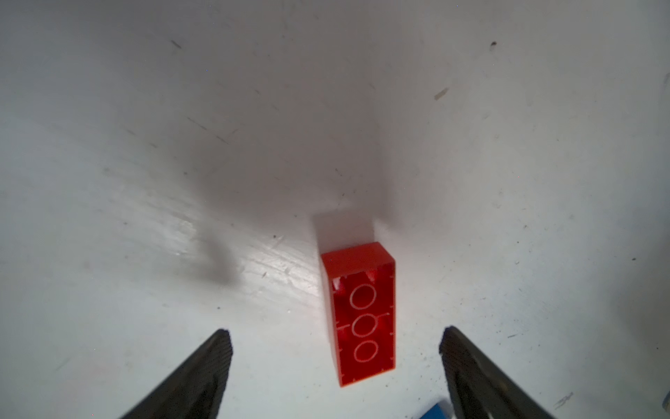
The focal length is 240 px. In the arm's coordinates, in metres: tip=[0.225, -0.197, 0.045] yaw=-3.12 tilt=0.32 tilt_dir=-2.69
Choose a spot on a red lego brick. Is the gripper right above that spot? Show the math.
Red lego brick: at (362, 315)
Going straight down, the gripper lands at: (315, 283)
Error right in the picture ~ 0.019 m
Error up in the picture ~ -0.005 m
Picture right, in the arm's axes = (cos(yaw), sin(yaw)) = (cos(-3.12), sin(-3.12)) = (-1.000, -0.022)
Picture up, in the arm's axes = (-sin(yaw), cos(yaw)) = (0.022, -1.000)
Move = error right * picture right + error up * picture up = 0.019 * (-1.000, -0.022) + (-0.005) * (0.022, -1.000) = (-0.019, 0.005) m
Goal = tip + move = (0.225, -0.197) + (-0.019, 0.005) = (0.206, -0.192) m
Distance to move = sqrt((-0.019)**2 + 0.005**2) = 0.01965 m
Lined up (within 0.02 m)? 0.01965 < 0.02, so yes
